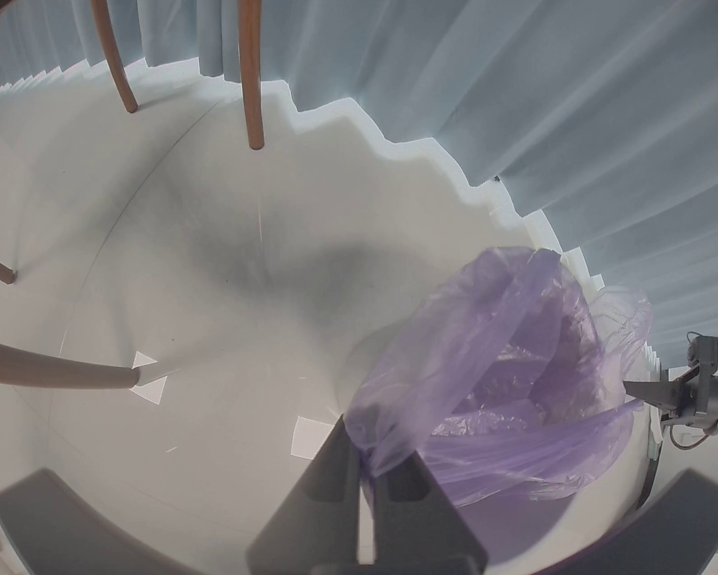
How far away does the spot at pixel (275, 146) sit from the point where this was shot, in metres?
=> 0.374 m.
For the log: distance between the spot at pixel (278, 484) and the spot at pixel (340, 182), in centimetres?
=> 47.1 cm.
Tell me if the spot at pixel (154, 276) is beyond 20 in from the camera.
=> Nope.
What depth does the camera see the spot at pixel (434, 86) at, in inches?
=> 12.3 in.
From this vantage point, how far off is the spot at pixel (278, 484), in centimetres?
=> 23.7 cm.
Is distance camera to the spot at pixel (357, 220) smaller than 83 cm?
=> Yep.
